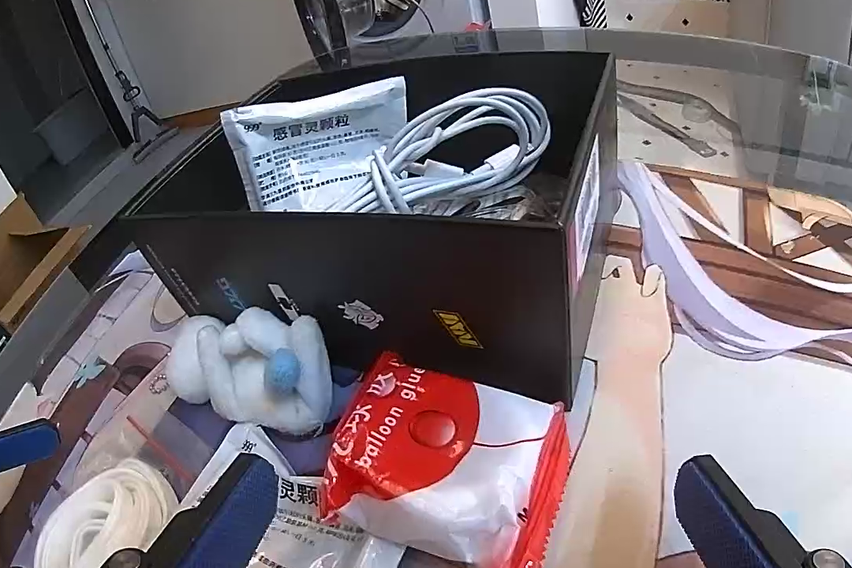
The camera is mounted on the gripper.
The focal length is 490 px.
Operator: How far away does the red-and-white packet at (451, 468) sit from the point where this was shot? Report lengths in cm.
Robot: ~11 cm
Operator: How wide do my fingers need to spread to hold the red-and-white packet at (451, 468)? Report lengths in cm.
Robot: ~6 cm
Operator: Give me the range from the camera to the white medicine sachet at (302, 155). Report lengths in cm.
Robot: ~20 cm
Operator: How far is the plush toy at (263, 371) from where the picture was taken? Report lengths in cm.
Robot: ~15 cm
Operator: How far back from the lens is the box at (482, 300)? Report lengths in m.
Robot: ~0.12 m
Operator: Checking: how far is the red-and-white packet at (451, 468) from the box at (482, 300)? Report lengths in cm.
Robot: ~4 cm
